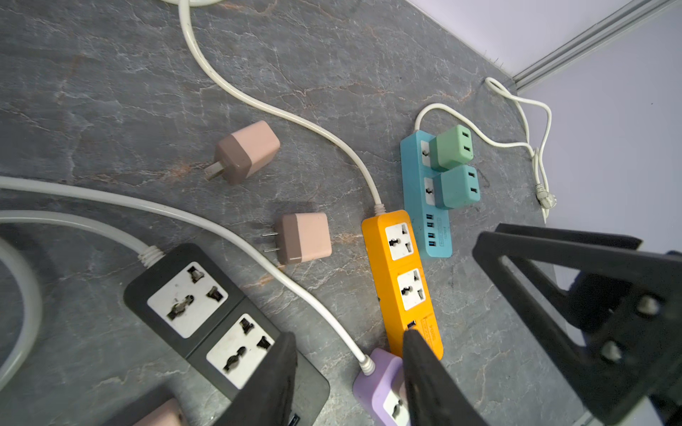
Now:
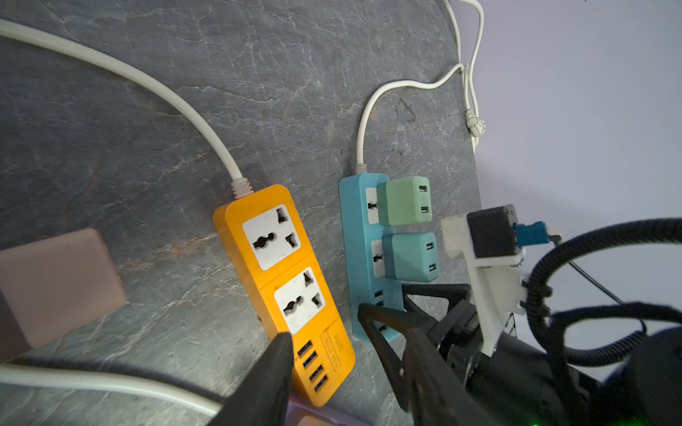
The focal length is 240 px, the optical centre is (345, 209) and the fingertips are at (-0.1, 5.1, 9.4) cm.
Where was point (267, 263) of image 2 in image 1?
[395, 256]
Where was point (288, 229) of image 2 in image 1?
[407, 239]
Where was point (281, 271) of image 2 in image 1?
[402, 264]
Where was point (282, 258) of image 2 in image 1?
[403, 256]
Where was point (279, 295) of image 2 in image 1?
[399, 279]
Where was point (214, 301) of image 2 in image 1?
[357, 276]
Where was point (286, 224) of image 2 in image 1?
[406, 235]
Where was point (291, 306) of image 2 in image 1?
[405, 290]
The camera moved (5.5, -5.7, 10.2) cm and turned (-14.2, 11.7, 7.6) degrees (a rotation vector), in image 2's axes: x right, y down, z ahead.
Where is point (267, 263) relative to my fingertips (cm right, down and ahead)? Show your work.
Same point in image 1: (395, 256)
Lens distortion: small
Corrected for the turn = (395, 256) rotated by (14.2, -11.7, -7.6) degrees = (346, 192)
Shift in x = 346 - 267 = 79 px
Pixels from centre = 346 - 345 = 1 px
Depth = (focal length * move right - pixels from centre * move ahead) / shift = (240 * 5.5 - 1 * 10.2) / 79 = (1320 - 10.2) / 79 = 1309.8 / 79 = 16.6 cm
Right of the camera ≈ -5.4 cm
Down from the camera ≈ 3.5 cm
From the fingertips = (right, down, depth) - fingertips = (-5.4, 3.5, 16.6) - (-0.1, 5.1, 9.4) = (-5.3, -1.6, 7.2) cm
Would closing now pinch that exact spot? no
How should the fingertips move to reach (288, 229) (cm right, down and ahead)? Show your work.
Same point in image 1: (407, 239)
Lens distortion: small
Corrected for the turn = (407, 239) rotated by (14.2, -11.7, -7.6) degrees = (356, 174)
Shift in x = 356 - 288 = 68 px
Pixels from centre = 356 - 345 = 11 px
Depth = (focal length * move right - pixels from centre * move ahead) / shift = (240 * 5.5 - 11 * 10.2) / 68 = (1320 - 112.2) / 68 = 1207.8 / 68 = 17.8 cm
Right of the camera = (x - centre x) * depth / focal length = (288 - 345) * 17.8 / 240 = -4.2 cm
Down from the camera = (y - centre y) * depth / focal length = (229 - 209) * 17.8 / 240 = 1.5 cm
From the fingertips = (right, down, depth) - fingertips = (-4.2, 1.5, 17.8) - (-0.1, 5.1, 9.4) = (-4.1, -3.6, 8.4) cm
Would closing now pinch that exact spot? no
